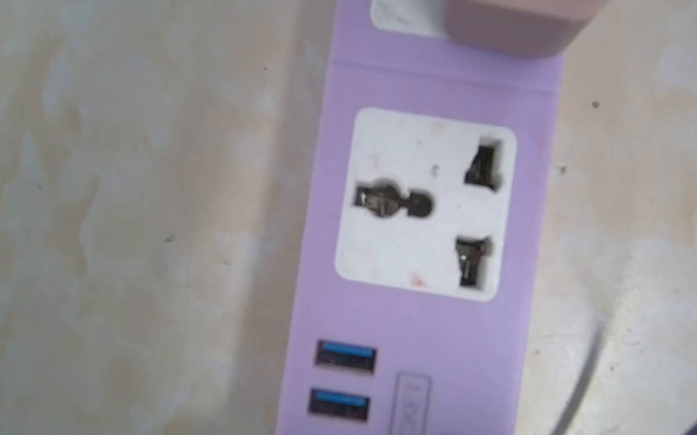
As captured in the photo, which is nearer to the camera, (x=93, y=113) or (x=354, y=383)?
(x=354, y=383)

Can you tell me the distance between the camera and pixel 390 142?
7.0cm

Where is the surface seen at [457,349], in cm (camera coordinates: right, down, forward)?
(2.1, 2.3, 6.7)

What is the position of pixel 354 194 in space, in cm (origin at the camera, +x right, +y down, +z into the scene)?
(0.1, -0.4, 7.1)

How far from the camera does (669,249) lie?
0.303ft

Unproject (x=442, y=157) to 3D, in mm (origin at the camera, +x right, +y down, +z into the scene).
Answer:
(18, -11, 68)

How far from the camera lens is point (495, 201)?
0.221ft

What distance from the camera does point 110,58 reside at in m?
0.106

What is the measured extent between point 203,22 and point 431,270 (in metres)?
0.091

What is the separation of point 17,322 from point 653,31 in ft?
0.619

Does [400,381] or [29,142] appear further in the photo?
[29,142]

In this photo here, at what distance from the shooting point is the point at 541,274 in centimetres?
9.4

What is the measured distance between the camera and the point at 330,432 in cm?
6.9

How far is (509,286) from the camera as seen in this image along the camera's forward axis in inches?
2.62

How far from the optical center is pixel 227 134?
0.335ft

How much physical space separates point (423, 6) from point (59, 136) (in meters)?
0.102

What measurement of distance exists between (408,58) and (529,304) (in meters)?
0.050

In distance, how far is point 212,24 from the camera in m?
0.105

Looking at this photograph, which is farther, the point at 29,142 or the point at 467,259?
the point at 29,142

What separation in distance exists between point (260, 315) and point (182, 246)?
28 millimetres

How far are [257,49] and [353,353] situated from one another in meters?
0.081
